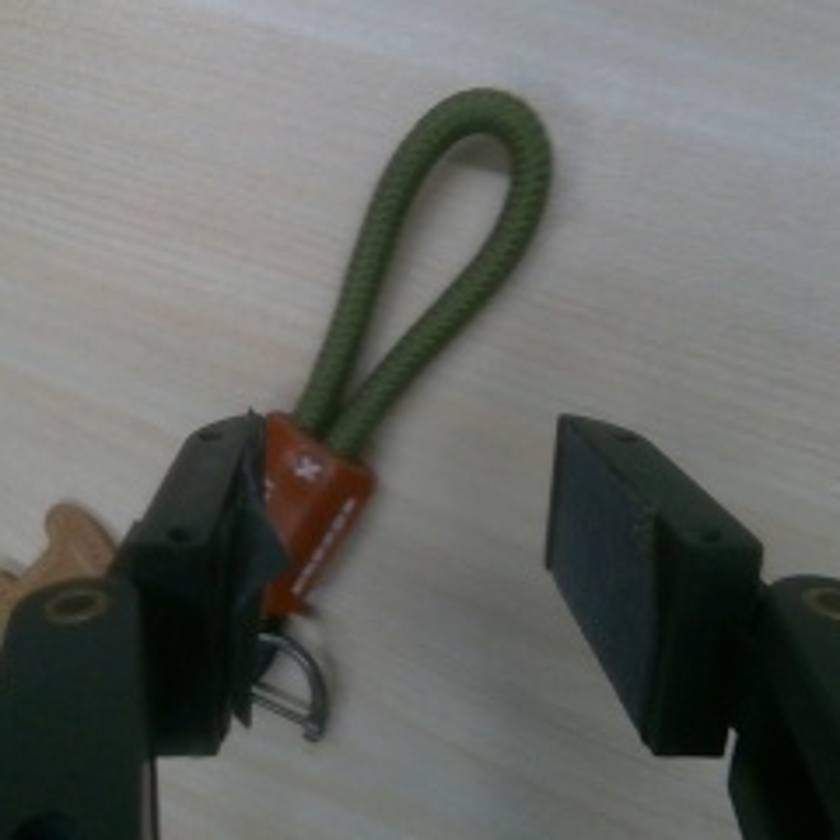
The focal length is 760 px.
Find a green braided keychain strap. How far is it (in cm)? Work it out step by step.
Pixel: (477, 113)
Edge pixels: (336, 448), (513, 94)
Size in the image = sqrt((513 - 336)^2 + (448 - 94)^2) = 396 px
Real size: about 6.7 cm
Distance from the camera = focal length * real size / size in the image = 760 * 6.7 / 396 = 12.9 cm
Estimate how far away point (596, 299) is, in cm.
13.2
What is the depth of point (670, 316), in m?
0.129
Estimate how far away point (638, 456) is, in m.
0.088
